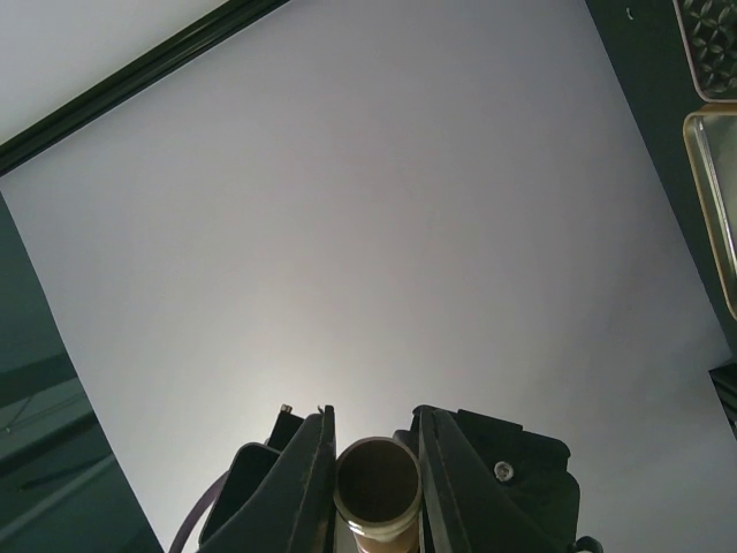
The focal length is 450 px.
From where the picture was taken, the spot at pixel (704, 152) is about 33.3cm away.
The picture puts the spot at pixel (304, 338) at a depth of 71.0cm.
The z-distance from the camera to the spot at pixel (415, 351) is 68.3cm.
The spot at pixel (88, 296) lies at roughly 76.3cm from the camera.
From the lens, the spot at pixel (249, 409) is about 74.0cm away.
